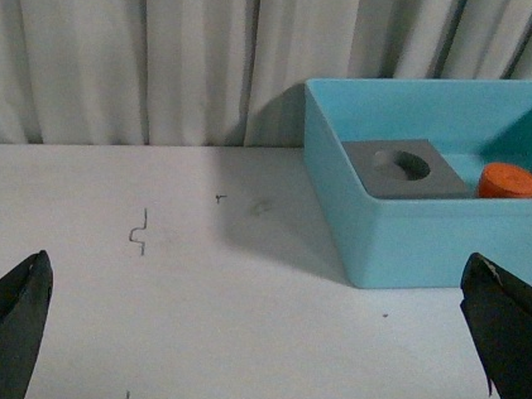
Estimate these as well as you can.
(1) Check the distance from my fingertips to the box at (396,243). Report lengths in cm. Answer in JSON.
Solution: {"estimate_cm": 34.5}
